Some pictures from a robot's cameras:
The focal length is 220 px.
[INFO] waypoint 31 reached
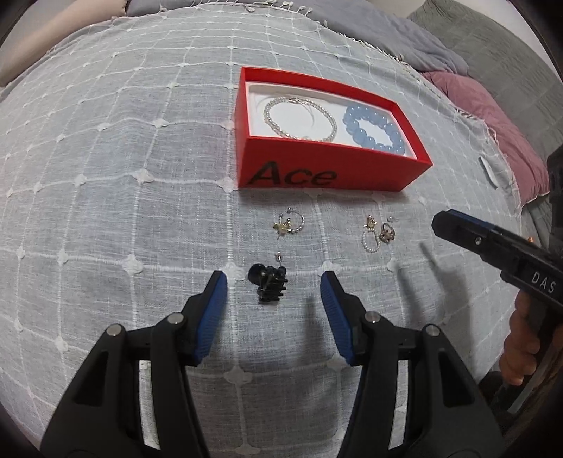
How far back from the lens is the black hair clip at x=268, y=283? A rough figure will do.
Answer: Approx. 12 centimetres
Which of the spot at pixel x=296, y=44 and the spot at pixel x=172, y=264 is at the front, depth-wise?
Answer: The spot at pixel x=172, y=264
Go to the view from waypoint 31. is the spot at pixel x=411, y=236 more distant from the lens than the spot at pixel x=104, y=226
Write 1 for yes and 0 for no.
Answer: 1
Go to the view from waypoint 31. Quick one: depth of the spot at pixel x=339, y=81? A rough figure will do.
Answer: Approx. 29 centimetres
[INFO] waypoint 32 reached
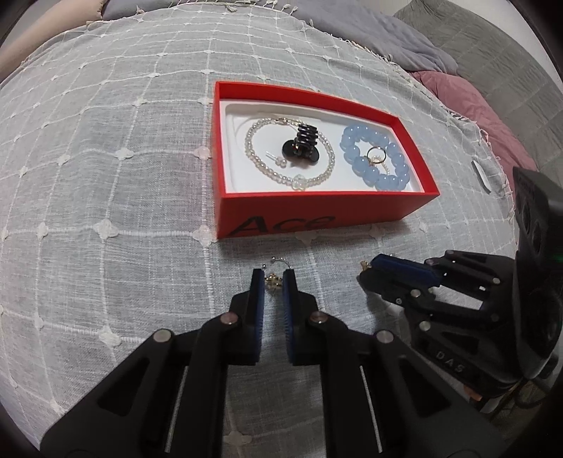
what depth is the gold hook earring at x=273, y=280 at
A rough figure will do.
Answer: Approx. 14 centimetres
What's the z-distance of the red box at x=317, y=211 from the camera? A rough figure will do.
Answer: Approx. 13 centimetres
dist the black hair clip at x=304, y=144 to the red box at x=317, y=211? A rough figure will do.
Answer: Approx. 4 centimetres
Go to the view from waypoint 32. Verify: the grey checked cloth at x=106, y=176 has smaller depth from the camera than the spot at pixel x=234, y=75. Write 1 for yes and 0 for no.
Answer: 1
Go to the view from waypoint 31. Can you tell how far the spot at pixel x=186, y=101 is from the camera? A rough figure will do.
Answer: Approx. 20 centimetres
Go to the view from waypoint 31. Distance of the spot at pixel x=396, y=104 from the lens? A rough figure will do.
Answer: Approx. 20 centimetres
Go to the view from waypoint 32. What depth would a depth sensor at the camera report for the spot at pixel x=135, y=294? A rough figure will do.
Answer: Approx. 11 centimetres
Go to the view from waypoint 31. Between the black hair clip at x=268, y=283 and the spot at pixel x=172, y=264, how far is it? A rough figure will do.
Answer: Approx. 7 centimetres
